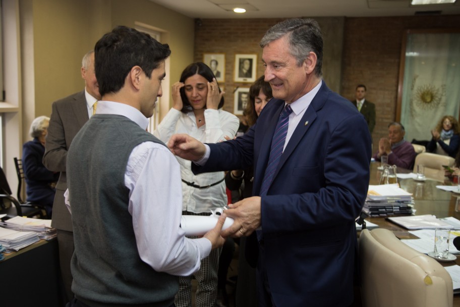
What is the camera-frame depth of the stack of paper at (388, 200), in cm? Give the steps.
Opposite edges: (363, 205), (414, 203)
Actual size across the line of sight ≈ 33.5 cm
Apparent size = √((414 - 363)² + (205 - 203)²) = 51 px
Focal length ≈ 410 px
Depth = focal length · actual size / apparent size = 410 · 33.5 / 51 = 269.3 cm
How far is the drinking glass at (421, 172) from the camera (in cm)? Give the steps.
Opposite edges: (421, 164), (420, 181)
Actual size across the line of sight ≈ 17.2 cm
Apparent size = √((421 - 420)² + (181 - 164)²) = 17 px
Depth = focal length · actual size / apparent size = 410 · 17.2 / 17 = 414.8 cm
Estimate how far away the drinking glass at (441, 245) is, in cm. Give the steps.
Opposite edges: (442, 229), (440, 258)
Actual size across the line of sight ≈ 14.1 cm
Apparent size = √((442 - 440)² + (258 - 229)²) = 29 px
Depth = focal length · actual size / apparent size = 410 · 14.1 / 29 = 199.3 cm
